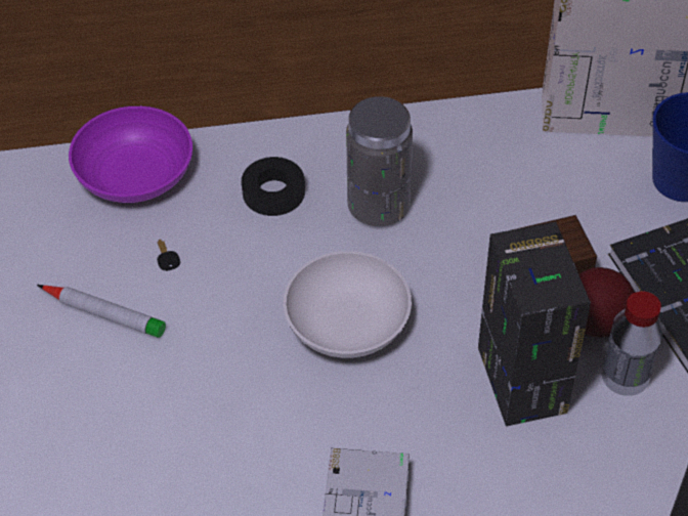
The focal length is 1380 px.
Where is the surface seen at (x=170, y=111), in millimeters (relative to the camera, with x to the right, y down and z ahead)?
(-303, -256, 2425)

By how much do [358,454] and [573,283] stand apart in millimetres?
244

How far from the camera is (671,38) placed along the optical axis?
4.508 ft

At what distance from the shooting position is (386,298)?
134.2 centimetres

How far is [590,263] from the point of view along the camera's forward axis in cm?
134.7

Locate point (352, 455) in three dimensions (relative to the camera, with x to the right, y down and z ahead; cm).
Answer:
(0.8, 17.3, 121.7)

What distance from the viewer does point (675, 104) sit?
1410 mm

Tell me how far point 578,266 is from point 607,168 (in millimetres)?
160

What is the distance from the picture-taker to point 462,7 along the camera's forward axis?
258.6 cm

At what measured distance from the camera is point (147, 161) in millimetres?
1467

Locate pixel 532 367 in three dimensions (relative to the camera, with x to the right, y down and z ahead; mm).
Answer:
(163, 94, 1191)

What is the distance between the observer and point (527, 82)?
2.459 meters

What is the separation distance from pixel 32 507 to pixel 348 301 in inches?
13.88

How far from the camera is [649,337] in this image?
1215mm

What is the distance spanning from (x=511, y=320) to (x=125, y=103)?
141.4cm

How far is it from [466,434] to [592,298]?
172 millimetres

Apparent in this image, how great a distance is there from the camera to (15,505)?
1219mm
